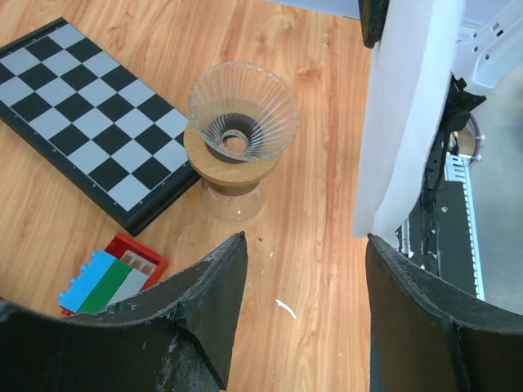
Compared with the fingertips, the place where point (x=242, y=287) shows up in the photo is lower.
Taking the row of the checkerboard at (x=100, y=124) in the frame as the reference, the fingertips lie below it.
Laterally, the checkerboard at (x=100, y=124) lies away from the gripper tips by 274mm to the left.
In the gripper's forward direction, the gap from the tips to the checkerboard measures 284mm.
